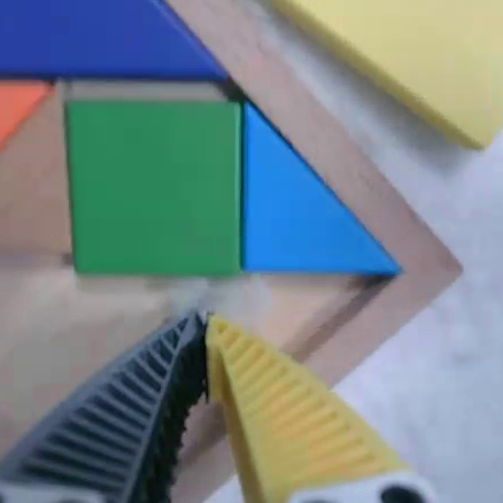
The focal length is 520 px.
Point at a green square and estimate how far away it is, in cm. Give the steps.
Pixel: (154, 167)
Edge pixels: (152, 273), (154, 102)
Apparent size = sqrt((154 - 152)^2 + (273 - 102)^2) = 171 px
Actual size: about 3.5 cm
Distance from the camera = focal length * actual size / apparent size = 520 * 3.5 / 171 = 10.6 cm
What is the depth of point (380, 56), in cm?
10.4
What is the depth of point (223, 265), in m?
0.11
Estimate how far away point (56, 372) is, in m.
0.12
